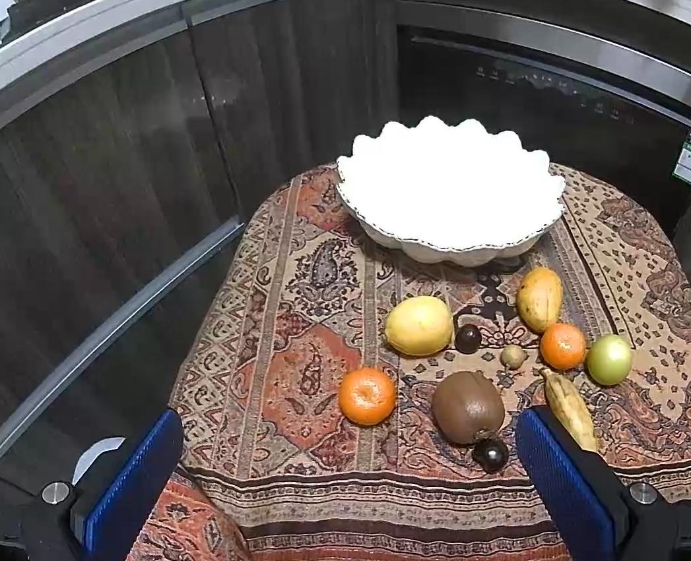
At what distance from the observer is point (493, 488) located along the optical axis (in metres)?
0.28

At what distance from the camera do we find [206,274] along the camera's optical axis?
63.2 cm

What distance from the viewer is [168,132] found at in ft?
1.53

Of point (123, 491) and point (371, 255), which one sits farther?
point (371, 255)

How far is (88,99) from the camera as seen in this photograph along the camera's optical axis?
1.168ft

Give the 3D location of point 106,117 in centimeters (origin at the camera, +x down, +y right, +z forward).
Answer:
(-19.1, -27.8, 38.7)

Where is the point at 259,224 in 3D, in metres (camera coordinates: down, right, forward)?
(-0.076, -0.116, 0.538)

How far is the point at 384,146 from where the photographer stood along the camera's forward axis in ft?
1.82

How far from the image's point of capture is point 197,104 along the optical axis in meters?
0.48

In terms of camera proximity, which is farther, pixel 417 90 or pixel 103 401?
pixel 417 90

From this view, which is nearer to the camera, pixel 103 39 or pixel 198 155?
pixel 103 39

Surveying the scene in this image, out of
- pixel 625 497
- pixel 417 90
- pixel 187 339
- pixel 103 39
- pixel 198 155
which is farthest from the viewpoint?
pixel 417 90

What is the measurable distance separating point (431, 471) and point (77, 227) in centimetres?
46.8

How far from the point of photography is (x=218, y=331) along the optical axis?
1.371 feet

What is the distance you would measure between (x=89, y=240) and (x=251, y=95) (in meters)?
0.31

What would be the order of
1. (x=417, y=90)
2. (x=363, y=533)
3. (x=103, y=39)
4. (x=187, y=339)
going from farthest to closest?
(x=417, y=90)
(x=187, y=339)
(x=103, y=39)
(x=363, y=533)

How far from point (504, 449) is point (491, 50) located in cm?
61.8

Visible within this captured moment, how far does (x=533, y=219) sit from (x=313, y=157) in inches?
16.51

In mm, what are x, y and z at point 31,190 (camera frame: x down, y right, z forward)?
(-103, -348, 344)

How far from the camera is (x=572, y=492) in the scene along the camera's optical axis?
7.2cm

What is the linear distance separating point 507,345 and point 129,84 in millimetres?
511

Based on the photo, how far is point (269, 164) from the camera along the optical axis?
644 mm

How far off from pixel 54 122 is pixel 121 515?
1.444ft
